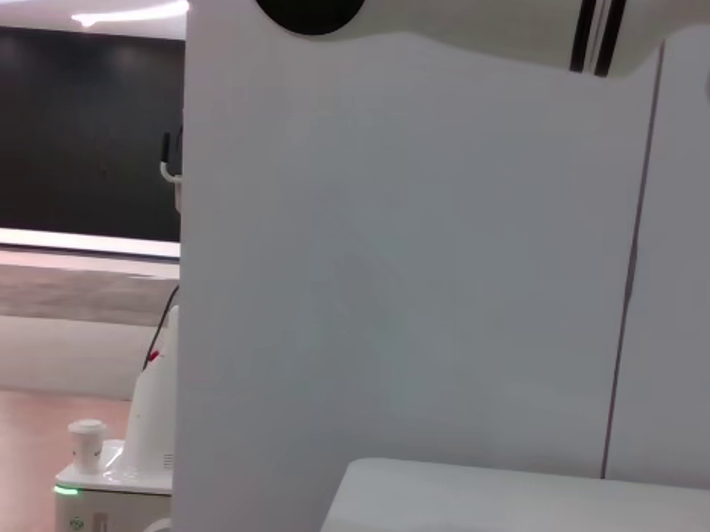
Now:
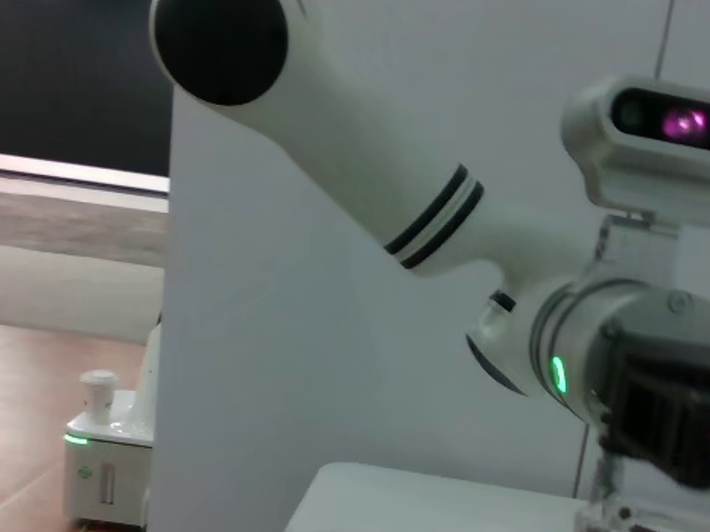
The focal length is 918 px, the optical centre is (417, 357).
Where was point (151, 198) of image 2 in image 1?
[119, 260]
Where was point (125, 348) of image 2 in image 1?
[105, 405]
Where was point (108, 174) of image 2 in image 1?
[76, 238]
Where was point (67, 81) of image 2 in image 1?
[31, 148]
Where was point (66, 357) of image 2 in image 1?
[45, 417]
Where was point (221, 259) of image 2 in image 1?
[238, 260]
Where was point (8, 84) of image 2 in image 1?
out of view
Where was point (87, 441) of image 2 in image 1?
[77, 491]
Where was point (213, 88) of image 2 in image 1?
moved
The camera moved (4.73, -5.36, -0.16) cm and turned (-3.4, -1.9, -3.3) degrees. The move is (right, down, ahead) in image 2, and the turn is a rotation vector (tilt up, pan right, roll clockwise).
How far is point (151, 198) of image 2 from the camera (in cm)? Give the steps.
In image 1: (119, 260)
Lens distortion: small
Corrected for the turn = (119, 260) rotated by (3.4, 1.9, 3.3) degrees = (158, 190)
Disparity in y = 190 - 198 = -8 px, too small to triangulate
Depth ≈ 558.7 cm
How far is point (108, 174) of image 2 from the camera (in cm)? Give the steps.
In image 1: (76, 238)
Lens distortion: small
Corrected for the turn = (76, 238) rotated by (3.4, 1.9, 3.3) degrees = (116, 165)
Disparity in y = 165 - 174 = -9 px, too small to triangulate
Depth ≈ 532.8 cm
